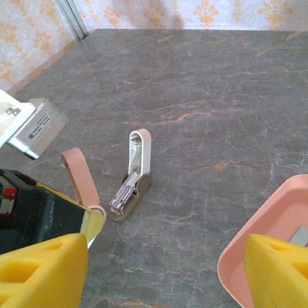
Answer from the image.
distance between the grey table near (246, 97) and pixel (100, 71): 338 mm
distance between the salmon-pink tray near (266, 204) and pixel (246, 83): 248 mm
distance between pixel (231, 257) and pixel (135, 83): 374 mm
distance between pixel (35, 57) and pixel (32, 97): 206 mm
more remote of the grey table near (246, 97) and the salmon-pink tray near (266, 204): the grey table
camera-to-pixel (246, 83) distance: 401 mm
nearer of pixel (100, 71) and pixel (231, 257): pixel (231, 257)
